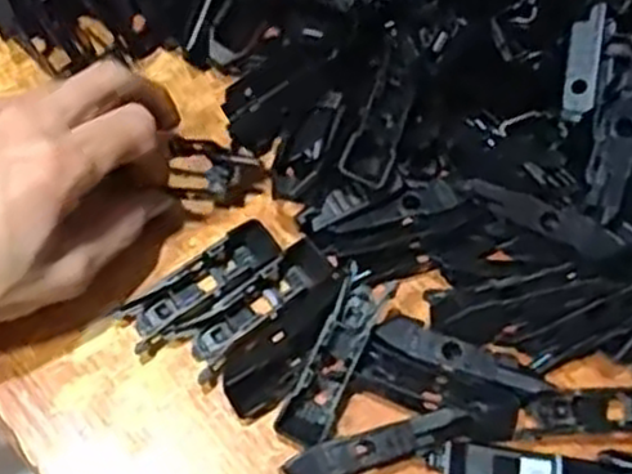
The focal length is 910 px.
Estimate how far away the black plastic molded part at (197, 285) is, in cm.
35.3
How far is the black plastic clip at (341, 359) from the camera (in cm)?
33.6
